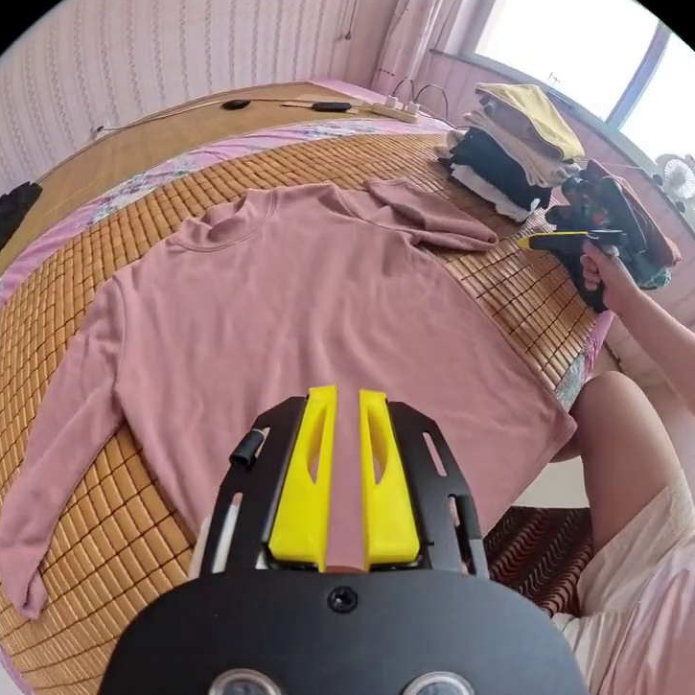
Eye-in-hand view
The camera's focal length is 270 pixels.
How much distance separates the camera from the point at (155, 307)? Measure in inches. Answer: 13.1 in
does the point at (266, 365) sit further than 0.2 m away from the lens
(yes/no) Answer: Yes
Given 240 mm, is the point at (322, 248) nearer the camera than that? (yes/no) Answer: No
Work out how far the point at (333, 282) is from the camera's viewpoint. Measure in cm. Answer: 39.0 cm
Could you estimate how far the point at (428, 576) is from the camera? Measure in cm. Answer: 4.3 cm
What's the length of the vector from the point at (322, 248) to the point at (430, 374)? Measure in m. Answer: 0.255 m
